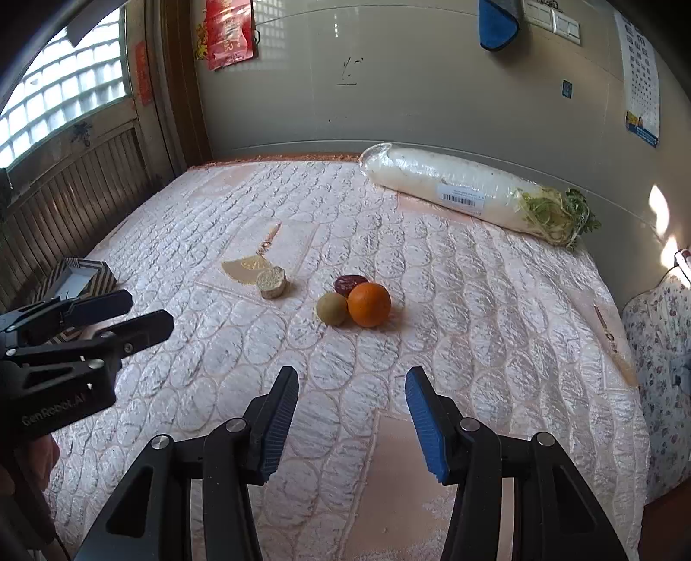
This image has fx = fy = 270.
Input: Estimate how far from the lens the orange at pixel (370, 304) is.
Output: The orange at pixel (370, 304) sits 185 millimeters from the camera.
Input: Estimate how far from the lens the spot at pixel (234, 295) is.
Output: The spot at pixel (234, 295) sits 230 millimeters from the camera.
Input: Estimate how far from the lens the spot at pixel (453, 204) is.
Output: The spot at pixel (453, 204) sits 295 millimeters from the camera.
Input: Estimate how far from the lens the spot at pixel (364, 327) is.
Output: The spot at pixel (364, 327) sits 200 millimeters from the camera.
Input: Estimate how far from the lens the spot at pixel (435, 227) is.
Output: The spot at pixel (435, 227) sits 287 millimeters from the camera.
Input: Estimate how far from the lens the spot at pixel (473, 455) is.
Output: The spot at pixel (473, 455) sits 60 millimeters from the camera.
